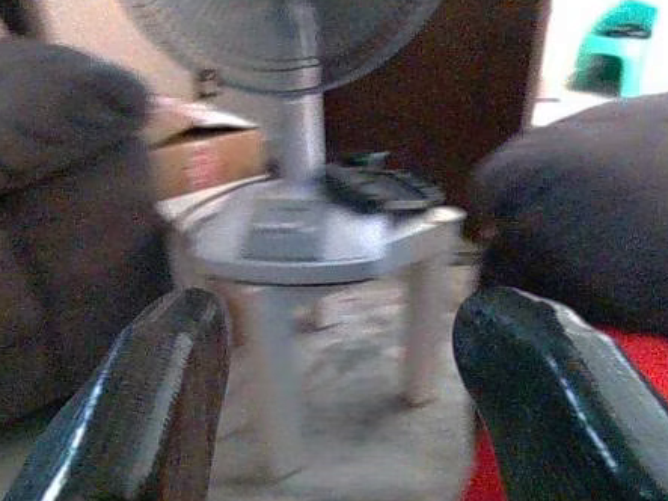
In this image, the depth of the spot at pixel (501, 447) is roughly 0.088 meters.
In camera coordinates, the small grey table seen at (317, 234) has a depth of 0.750 meters.
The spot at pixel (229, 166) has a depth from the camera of 1.049 meters.
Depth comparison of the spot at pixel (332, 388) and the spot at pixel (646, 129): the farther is the spot at pixel (332, 388).
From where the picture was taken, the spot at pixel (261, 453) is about 0.923 meters away.
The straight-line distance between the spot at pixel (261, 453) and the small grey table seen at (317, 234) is 0.386 meters.
